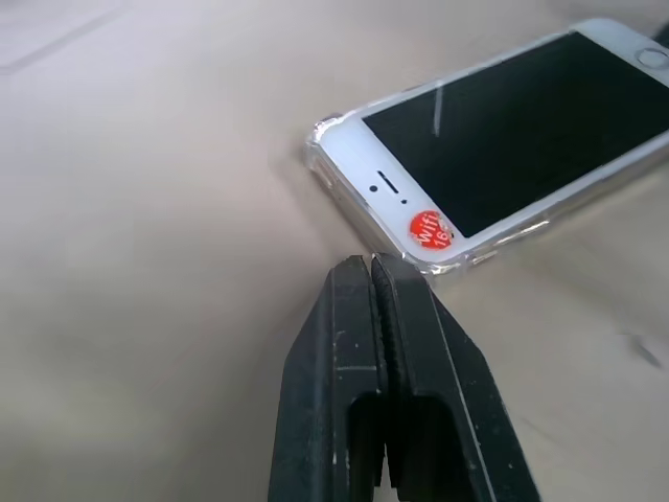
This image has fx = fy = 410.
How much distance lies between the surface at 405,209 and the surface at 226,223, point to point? 4.9 cm
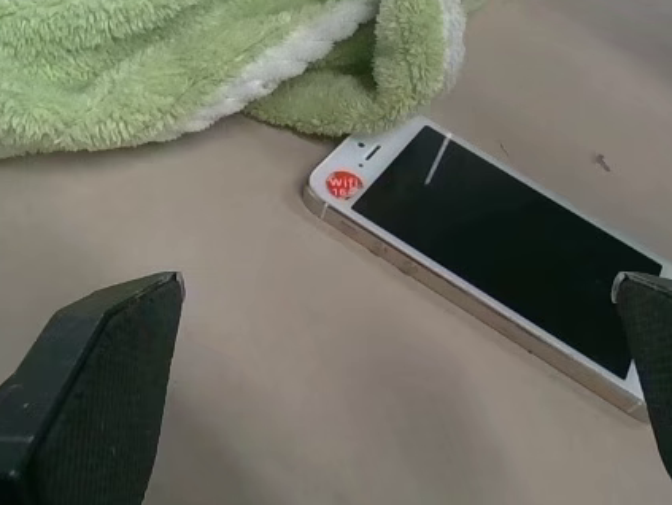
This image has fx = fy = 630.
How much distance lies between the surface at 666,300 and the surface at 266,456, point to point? 8.2 cm
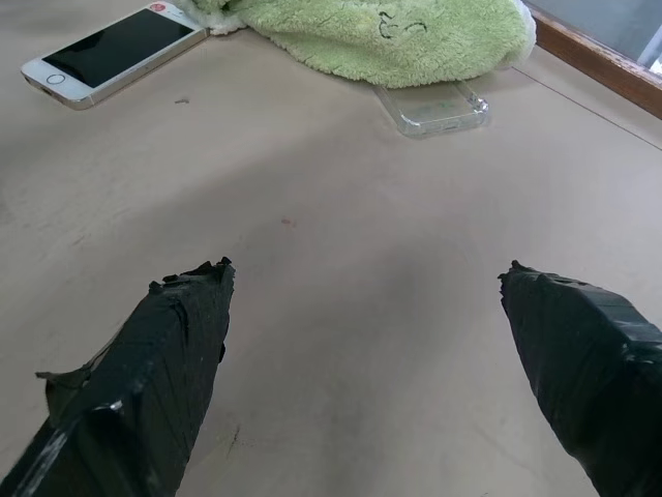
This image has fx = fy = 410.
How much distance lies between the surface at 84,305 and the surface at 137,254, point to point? 2.9 cm
